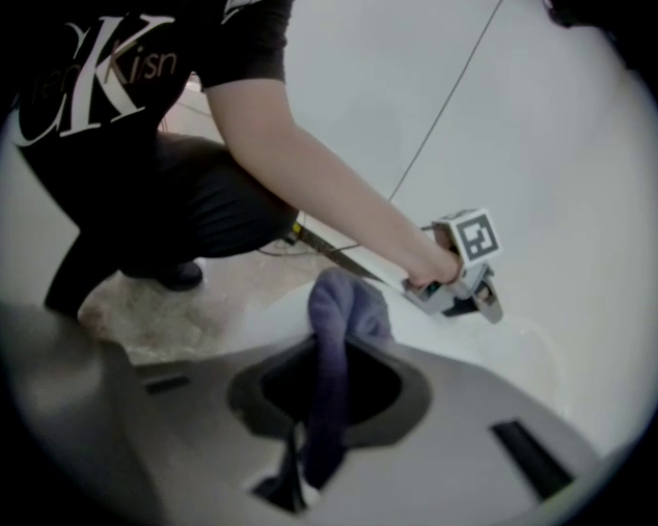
Who's closer to the camera, the spot at pixel (404, 223) or the spot at pixel (461, 190)? -> That's the spot at pixel (404, 223).
Please compare the spot at pixel (330, 193) and the spot at pixel (406, 193) and say which is nearer to the camera. -> It's the spot at pixel (330, 193).
How far from the camera would you say the spot at pixel (417, 158) is? -> Around 18.4 in.
What's the depth to the spot at pixel (371, 119)? -> I'd estimate 17.0 in.
Camera-to-spot at pixel (201, 315) range? -> Somewhere near 15.6 in.
